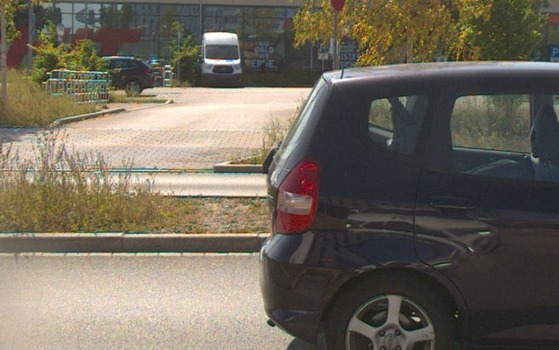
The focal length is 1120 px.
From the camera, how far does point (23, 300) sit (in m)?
7.15

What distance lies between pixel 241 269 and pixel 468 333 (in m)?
1.07

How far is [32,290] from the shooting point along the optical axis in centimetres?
738

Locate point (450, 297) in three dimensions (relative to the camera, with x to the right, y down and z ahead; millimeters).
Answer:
(779, 531, 5077)

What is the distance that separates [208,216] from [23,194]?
4.78m

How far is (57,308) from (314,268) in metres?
2.48

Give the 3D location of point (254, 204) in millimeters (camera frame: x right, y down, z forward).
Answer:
(-112, 125, 5130)

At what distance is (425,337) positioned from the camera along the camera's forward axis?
16.8 ft

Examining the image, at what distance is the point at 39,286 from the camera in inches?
300

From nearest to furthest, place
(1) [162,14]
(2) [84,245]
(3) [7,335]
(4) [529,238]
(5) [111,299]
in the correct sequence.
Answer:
(4) [529,238] → (3) [7,335] → (5) [111,299] → (2) [84,245] → (1) [162,14]

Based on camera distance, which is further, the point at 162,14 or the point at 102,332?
the point at 162,14

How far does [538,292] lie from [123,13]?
212ft

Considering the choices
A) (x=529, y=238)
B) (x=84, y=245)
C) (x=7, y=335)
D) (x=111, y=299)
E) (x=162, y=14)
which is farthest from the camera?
(x=162, y=14)

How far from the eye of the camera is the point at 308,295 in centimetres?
517

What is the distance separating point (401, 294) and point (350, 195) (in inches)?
19.1

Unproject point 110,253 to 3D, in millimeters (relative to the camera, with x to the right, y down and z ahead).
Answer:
(-1263, 557, 8593)

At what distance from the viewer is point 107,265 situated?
27.0ft

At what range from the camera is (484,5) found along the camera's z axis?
23599mm

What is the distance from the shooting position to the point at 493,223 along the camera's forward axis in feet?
16.5

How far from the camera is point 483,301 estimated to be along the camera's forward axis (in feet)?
16.6

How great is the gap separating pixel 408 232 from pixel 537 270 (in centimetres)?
62

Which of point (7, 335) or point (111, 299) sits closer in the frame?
point (7, 335)
